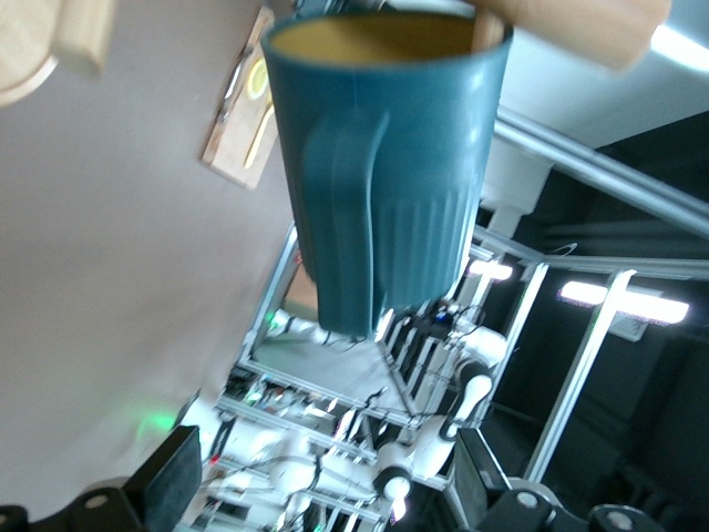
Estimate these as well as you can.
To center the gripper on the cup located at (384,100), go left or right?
right

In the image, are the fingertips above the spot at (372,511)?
yes

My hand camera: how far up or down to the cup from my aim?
up 121mm

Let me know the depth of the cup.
144mm

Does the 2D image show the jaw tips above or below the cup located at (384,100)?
below

